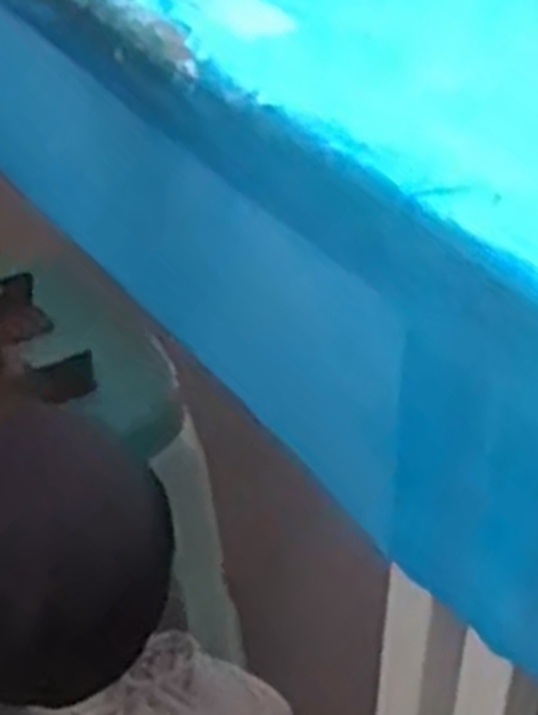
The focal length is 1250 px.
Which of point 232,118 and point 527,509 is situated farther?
point 232,118

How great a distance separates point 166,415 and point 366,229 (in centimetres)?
35.4

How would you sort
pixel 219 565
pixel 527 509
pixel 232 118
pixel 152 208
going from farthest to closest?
pixel 219 565
pixel 152 208
pixel 232 118
pixel 527 509

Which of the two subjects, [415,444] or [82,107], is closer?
[415,444]

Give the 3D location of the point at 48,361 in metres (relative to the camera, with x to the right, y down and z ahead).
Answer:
(-0.167, 0.003, 0.951)

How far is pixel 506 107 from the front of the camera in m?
0.688

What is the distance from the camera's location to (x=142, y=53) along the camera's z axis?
2.546 feet

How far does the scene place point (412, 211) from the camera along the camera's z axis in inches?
24.42

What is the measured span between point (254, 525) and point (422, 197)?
526mm

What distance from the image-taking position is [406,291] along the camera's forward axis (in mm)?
650

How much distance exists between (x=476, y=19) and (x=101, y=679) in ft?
1.595

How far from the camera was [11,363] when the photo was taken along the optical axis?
3.176 ft

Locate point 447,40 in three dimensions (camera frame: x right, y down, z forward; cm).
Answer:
(11.1, -19.6, 76.4)

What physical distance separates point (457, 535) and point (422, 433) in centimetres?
6.4

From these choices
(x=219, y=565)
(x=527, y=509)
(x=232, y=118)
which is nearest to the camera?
(x=527, y=509)

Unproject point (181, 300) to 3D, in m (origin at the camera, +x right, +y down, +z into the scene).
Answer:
(-0.060, -0.039, 0.852)

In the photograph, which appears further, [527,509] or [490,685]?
[490,685]

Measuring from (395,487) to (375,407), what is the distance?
0.056 meters

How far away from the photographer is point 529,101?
0.695 meters

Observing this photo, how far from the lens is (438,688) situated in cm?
79.7

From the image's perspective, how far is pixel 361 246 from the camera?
664 millimetres

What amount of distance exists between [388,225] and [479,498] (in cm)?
15.8

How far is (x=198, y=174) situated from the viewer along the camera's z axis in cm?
74.2
